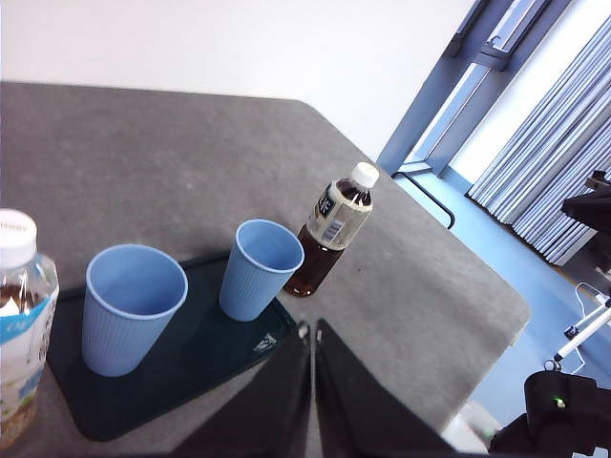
Question: Distance of the spot at (221, 109) from the lens? No need to be exact.
Answer: From where the picture was taken, the spot at (221, 109) is about 95 centimeters away.

Question: Can you tell if the tray @ (143, 400) is closer to the camera than the spot at (76, 155)?
Answer: yes

Question: Is the dark bottle @ (332, 229) less than 30 centimeters away from where the picture was taken?
Answer: no

